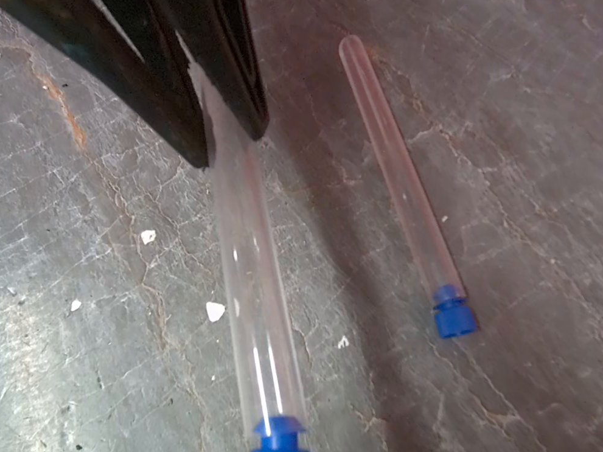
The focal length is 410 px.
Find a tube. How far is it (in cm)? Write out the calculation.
Pixel: (411, 202)
Endpoints: (353, 35), (460, 335)
Size in the image = √((460 - 353)² + (335 - 35)²) = 319 px
Physical size ≈ 16.7 cm
Distance = focal length × physical size / size in the image = 410 × 16.7 / 319 = 21.5 cm
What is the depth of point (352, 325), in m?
0.187
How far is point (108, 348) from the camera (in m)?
0.181
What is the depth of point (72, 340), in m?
0.182
